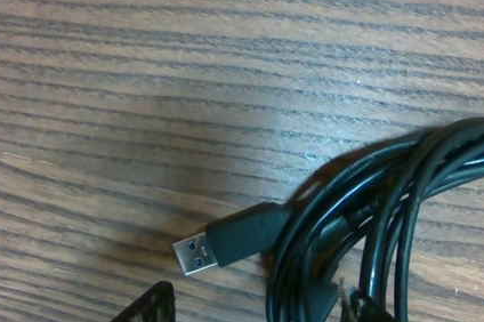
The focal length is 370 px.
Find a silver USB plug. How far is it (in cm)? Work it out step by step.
Position in the image: (223, 244)
Opposite edges: (178, 260), (288, 217)
Apparent size = √((288 - 178)² + (260 - 217)²) = 118 px
Physical size ≈ 4.1 cm
Distance from the camera = focal length × physical size / apparent size = 370 × 4.1 / 118 = 12.9 cm
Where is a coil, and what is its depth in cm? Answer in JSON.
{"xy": [427, 170], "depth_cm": 11.5}
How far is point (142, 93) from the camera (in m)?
0.13
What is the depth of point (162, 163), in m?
0.13
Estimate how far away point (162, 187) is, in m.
0.13
